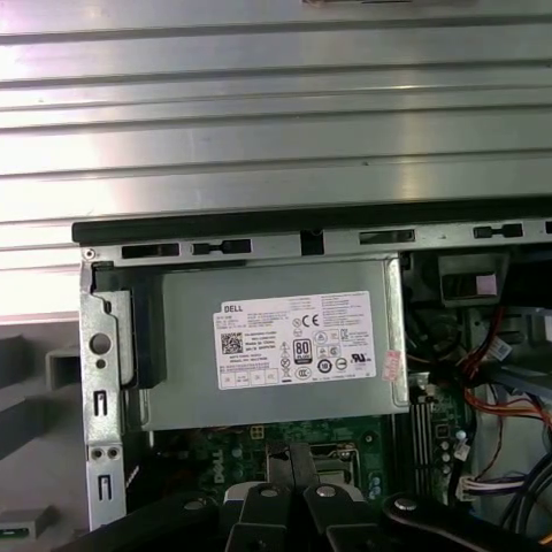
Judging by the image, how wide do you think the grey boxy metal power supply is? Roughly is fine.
3 inches.

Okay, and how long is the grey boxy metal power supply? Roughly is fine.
4 inches.

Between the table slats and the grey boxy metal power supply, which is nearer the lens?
The grey boxy metal power supply.

